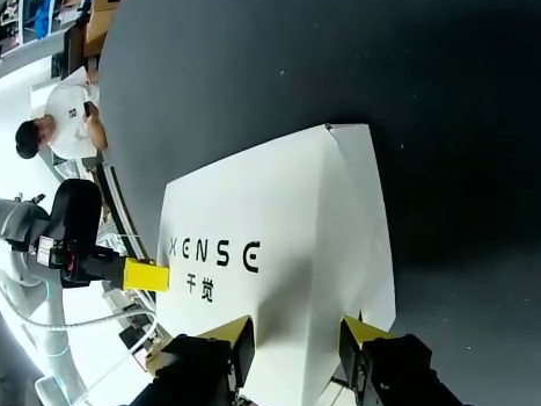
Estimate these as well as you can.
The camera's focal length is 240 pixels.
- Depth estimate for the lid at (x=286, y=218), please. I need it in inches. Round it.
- about 4in
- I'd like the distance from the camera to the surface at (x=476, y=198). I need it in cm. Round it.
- about 9cm
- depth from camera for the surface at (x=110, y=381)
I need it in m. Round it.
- about 2.19m
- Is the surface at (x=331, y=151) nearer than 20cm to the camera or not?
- yep
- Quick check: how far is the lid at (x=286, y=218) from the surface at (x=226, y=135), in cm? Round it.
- about 13cm
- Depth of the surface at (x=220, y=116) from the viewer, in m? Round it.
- about 0.21m
